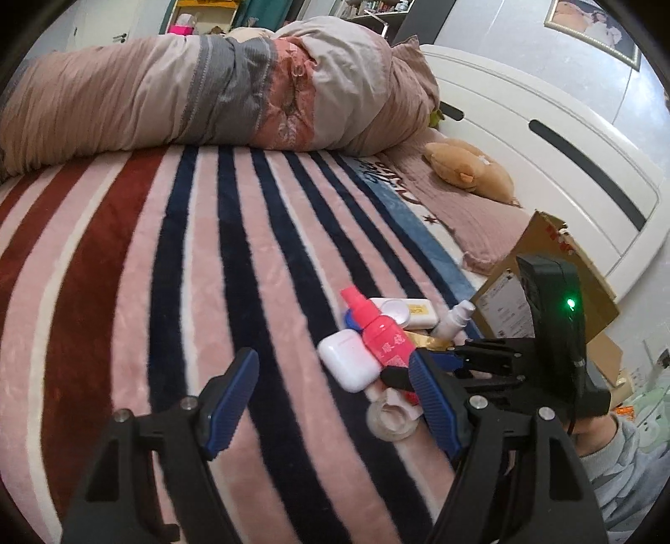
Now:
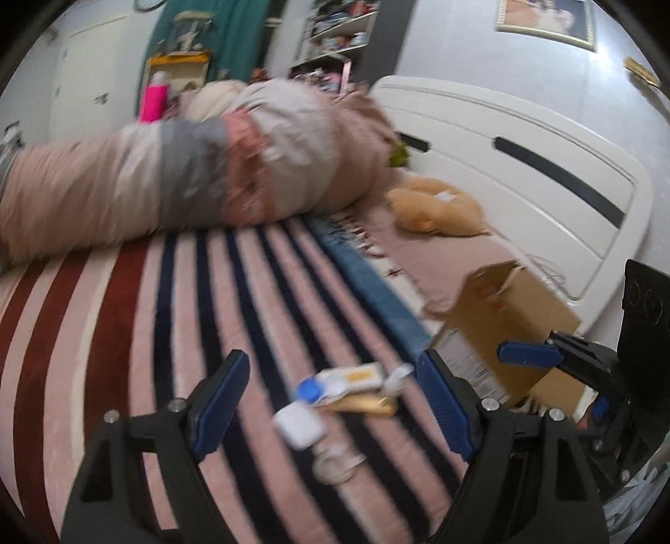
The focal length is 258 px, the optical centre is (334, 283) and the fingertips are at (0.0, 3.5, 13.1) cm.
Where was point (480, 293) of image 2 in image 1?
[550, 233]
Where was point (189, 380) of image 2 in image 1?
[203, 291]
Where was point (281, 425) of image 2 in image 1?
[327, 357]
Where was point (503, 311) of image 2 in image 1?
[572, 254]
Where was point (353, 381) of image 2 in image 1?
[410, 312]
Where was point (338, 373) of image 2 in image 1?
[393, 301]
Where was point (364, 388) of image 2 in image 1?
[417, 325]
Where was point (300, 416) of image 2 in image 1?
[349, 348]
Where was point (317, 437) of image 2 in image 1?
[371, 376]
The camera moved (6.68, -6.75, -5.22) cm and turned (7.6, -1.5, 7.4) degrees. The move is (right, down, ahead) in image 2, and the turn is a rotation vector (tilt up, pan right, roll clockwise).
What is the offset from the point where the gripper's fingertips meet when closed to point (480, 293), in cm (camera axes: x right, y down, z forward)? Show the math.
Same point in image 1: (550, 233)
Lens distortion: too large to triangulate
Estimated depth ≈ 25.3 cm
Right of the camera ≈ 16.2 cm
Down from the camera ≈ 1.2 cm
Offset = (right, down, depth) - fingertips = (16.2, 1.2, 25.3) - (0.0, 3.5, 13.1) = (16.2, -2.3, 12.2) cm
Between the fingers? no
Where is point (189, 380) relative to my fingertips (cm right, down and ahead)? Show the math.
Same point in image 1: (203, 291)
Lens distortion: too large to triangulate
Estimated depth ≈ 25.9 cm
Right of the camera ≈ -17.4 cm
Down from the camera ≈ 11.7 cm
Offset = (right, down, depth) - fingertips = (-17.4, 11.7, 25.9) - (0.0, 3.5, 13.1) = (-17.4, 8.2, 12.8) cm
Between the fingers? no
